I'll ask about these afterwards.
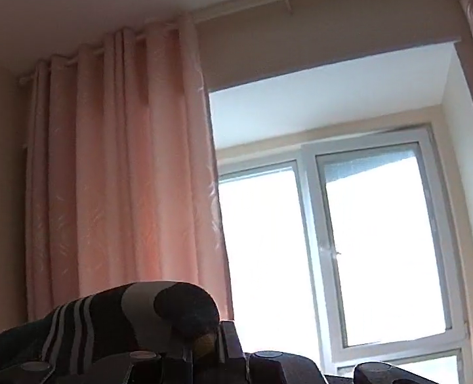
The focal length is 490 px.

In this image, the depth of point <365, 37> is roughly 2.23m.
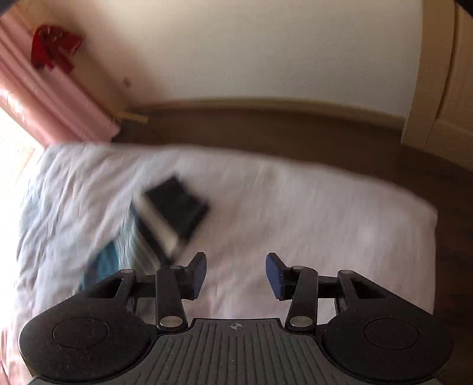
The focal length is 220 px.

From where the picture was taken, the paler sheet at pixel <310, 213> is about 0.24m away.
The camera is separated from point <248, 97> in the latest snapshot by 1.17m.
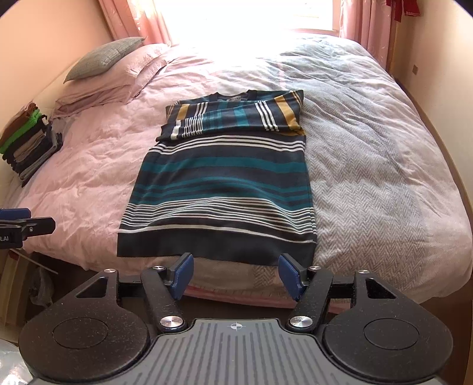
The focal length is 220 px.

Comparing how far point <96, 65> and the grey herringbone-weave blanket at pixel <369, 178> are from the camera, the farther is point <96, 65>.
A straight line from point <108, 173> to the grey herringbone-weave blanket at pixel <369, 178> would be 0.75m long.
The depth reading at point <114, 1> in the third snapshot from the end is 2.26m.
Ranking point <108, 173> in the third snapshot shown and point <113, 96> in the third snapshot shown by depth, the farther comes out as point <113, 96> in the third snapshot shown.
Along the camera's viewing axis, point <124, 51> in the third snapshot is 0.92m out.
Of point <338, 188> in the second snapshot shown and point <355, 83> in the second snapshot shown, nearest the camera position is point <338, 188> in the second snapshot shown.
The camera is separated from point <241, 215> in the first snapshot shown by 2.79m.
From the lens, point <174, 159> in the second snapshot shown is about 0.35m away.
